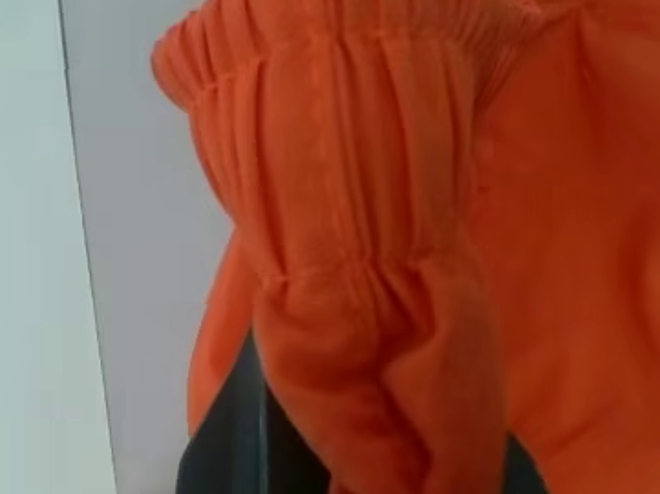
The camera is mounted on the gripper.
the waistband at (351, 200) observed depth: 2.4 in
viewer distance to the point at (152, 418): 11.0 in
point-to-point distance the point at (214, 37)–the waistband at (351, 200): 0.7 in
